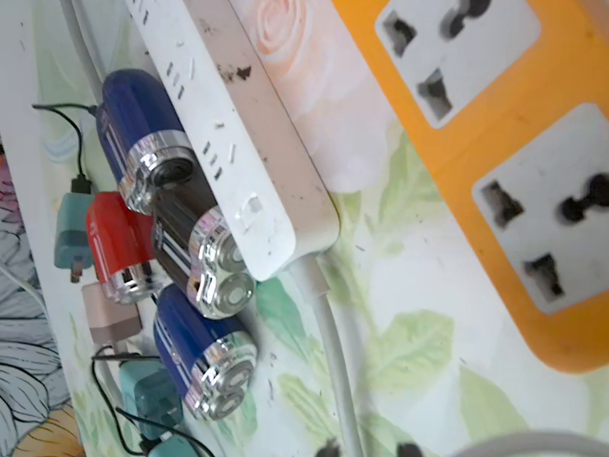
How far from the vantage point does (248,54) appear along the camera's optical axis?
20.6 cm

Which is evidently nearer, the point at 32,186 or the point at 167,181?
the point at 167,181

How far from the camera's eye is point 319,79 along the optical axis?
0.182 metres

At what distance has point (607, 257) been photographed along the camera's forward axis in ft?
0.286

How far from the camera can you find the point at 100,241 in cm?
31.9

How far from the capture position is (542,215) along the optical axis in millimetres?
96

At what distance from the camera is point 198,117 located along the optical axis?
209 millimetres

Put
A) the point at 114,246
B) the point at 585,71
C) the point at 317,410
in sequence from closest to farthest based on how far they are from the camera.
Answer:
the point at 585,71 → the point at 317,410 → the point at 114,246

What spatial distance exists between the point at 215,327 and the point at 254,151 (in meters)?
0.106

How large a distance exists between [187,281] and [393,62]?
0.155 metres

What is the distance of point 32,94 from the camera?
48.5 cm

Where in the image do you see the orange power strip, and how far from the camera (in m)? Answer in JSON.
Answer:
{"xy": [535, 105], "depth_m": 0.092}

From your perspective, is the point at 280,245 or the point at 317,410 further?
the point at 317,410

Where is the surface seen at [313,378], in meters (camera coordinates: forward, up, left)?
(0.227, -0.069, -0.006)

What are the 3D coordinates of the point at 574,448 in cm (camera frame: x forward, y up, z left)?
(13.2, -6.5, -8.5)

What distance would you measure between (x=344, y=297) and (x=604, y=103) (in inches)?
5.27

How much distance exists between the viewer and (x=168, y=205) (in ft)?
0.805

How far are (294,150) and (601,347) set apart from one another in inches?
5.27
